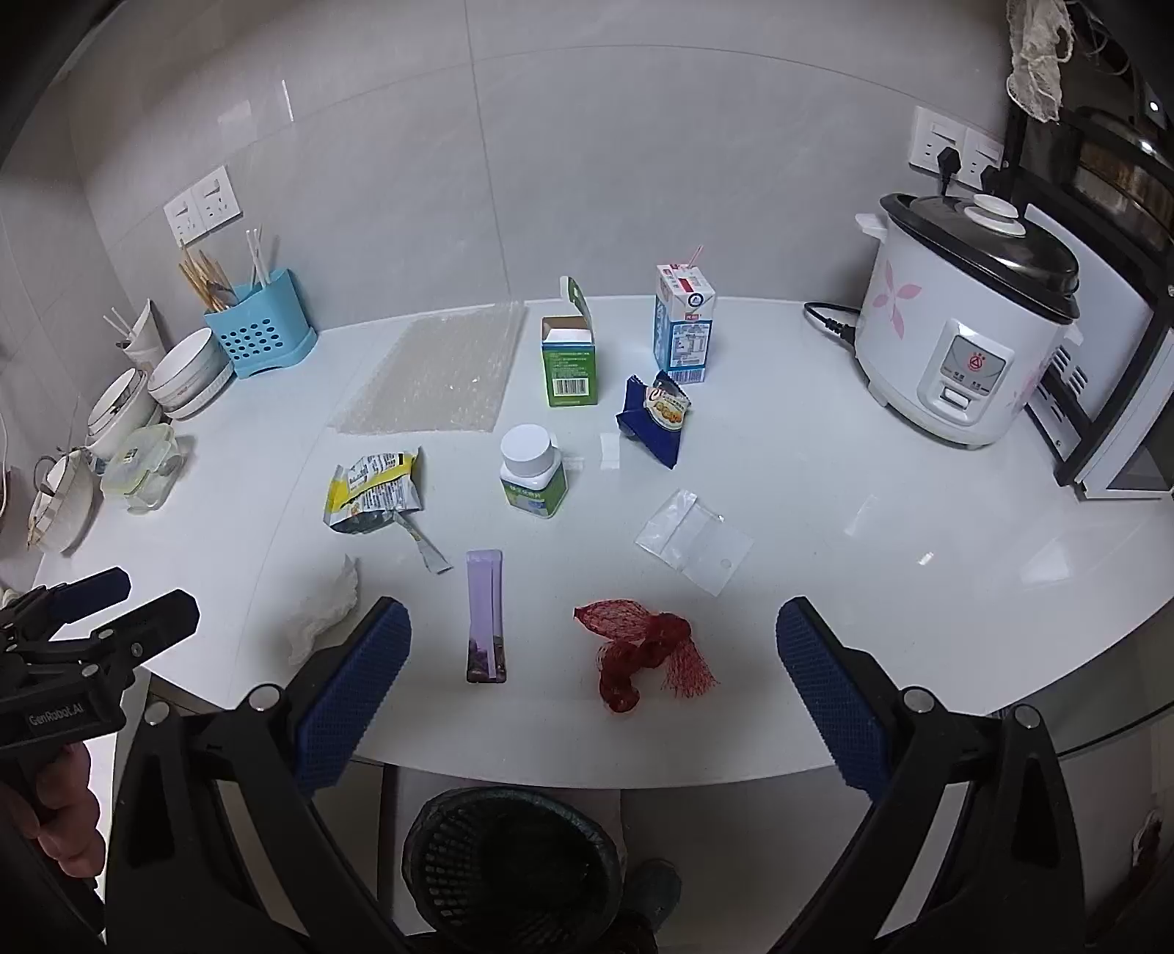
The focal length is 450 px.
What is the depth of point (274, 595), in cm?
32.0
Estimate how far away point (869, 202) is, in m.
0.416
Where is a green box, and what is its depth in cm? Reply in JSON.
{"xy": [569, 359], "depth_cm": 39.2}
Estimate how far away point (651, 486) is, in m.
0.374
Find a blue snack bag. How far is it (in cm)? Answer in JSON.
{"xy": [658, 419], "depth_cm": 37.1}
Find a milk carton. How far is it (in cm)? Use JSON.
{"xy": [684, 325], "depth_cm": 39.5}
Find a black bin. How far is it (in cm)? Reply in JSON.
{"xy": [513, 853], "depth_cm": 59.1}
